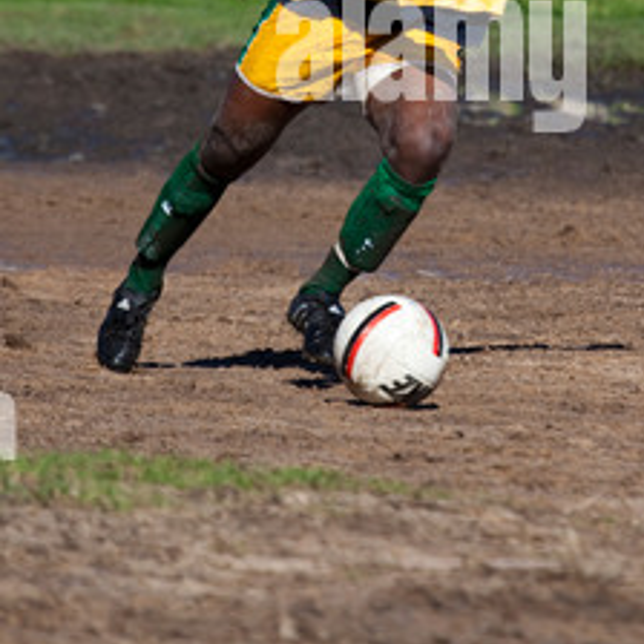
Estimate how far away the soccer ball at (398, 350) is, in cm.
1368.0
